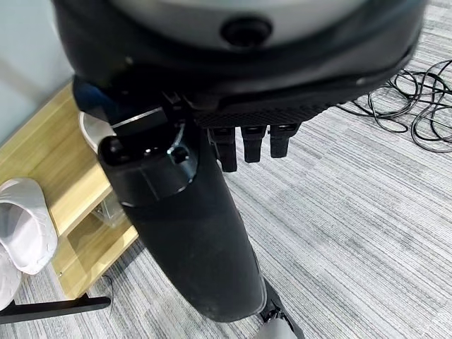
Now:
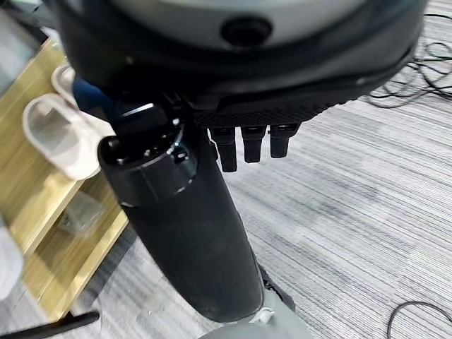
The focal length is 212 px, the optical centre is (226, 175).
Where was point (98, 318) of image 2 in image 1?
[109, 304]
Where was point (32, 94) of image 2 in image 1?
hidden
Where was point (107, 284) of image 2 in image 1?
[123, 274]
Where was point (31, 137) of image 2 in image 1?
[84, 130]
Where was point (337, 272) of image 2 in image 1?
[355, 315]
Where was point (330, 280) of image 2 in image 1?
[346, 322]
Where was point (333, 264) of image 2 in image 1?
[352, 306]
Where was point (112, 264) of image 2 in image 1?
[131, 256]
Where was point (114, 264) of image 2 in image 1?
[133, 256]
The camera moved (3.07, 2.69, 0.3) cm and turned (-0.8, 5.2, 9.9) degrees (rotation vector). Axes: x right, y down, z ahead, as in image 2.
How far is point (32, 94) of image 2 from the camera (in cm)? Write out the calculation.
In image 1: hidden, so can't triangulate
Depth ~ 43.9 cm
